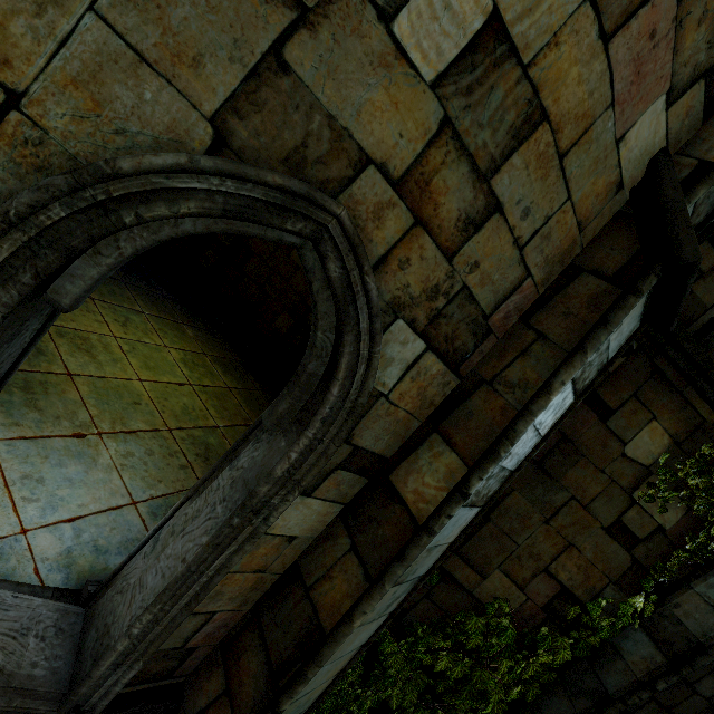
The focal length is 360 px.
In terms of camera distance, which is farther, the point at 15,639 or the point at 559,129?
the point at 15,639

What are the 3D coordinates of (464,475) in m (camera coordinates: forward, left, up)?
(2.43, -0.73, -0.81)

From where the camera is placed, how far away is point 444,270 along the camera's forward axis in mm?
2117

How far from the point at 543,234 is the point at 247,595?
354cm

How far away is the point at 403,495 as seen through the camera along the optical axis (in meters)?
2.68

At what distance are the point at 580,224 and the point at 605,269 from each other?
36 centimetres

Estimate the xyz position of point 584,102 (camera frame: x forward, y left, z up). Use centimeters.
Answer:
(196, -125, 140)

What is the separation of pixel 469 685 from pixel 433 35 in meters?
6.06

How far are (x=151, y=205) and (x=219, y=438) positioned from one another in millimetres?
5789

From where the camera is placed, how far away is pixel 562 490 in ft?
14.2

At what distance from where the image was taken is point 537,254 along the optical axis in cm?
243

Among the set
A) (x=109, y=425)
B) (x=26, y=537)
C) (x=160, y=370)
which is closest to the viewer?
(x=26, y=537)

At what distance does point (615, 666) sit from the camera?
4.14 metres

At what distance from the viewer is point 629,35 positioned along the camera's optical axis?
1.89 metres

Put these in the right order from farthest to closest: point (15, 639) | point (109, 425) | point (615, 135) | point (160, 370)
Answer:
1. point (160, 370)
2. point (109, 425)
3. point (15, 639)
4. point (615, 135)

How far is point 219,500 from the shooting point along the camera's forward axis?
2.57 meters

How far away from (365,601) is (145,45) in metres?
3.21

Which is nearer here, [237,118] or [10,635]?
[237,118]

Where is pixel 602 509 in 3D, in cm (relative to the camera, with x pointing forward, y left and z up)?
(437, -301, -186)

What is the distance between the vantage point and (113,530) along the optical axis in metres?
3.99

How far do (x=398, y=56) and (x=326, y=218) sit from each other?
2.48 ft

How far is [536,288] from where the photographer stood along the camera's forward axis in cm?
262

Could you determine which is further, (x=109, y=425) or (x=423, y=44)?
(x=109, y=425)
